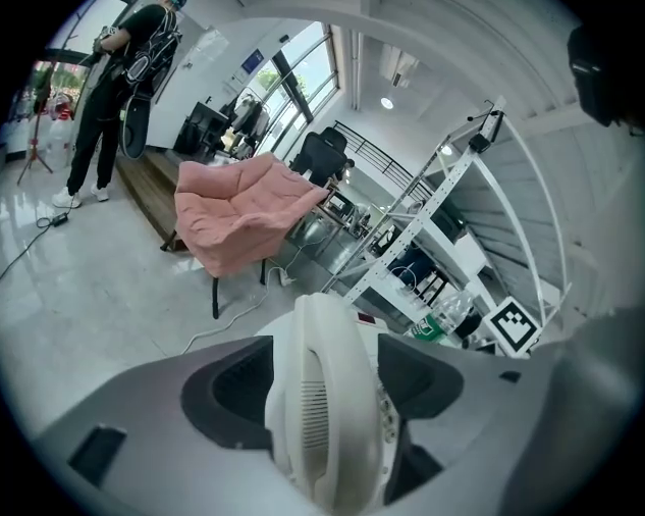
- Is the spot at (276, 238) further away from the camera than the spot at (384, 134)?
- no
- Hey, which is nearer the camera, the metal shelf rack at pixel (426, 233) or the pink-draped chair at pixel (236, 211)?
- the metal shelf rack
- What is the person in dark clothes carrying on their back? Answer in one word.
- Backpack
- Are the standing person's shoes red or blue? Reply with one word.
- White
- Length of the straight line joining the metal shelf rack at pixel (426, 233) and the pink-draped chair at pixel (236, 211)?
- 1.10 meters
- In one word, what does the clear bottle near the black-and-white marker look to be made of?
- Plastic
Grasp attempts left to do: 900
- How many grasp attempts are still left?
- 900 grasp attempts
